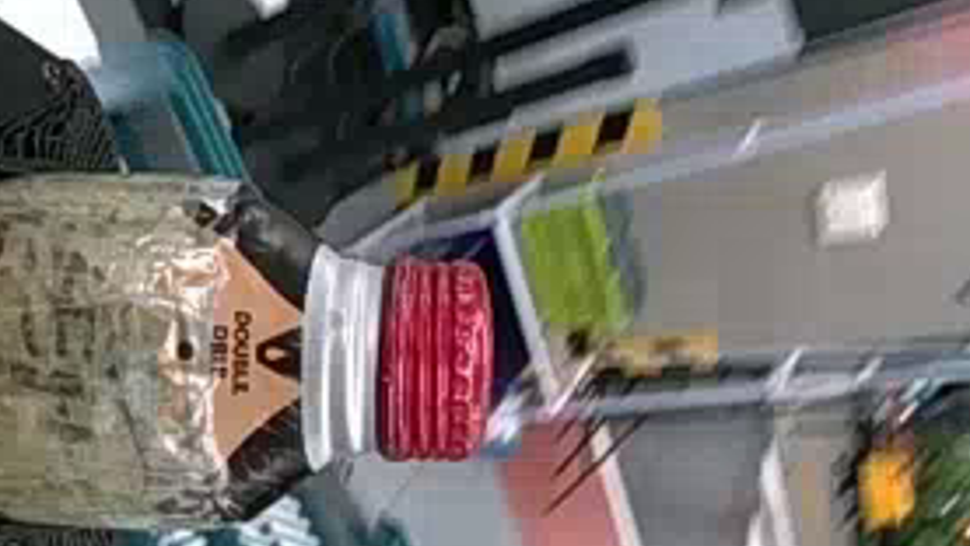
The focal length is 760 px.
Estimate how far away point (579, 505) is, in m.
2.679
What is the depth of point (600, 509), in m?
2.655
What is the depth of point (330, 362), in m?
0.134
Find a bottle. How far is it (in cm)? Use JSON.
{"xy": [82, 351], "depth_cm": 12.6}
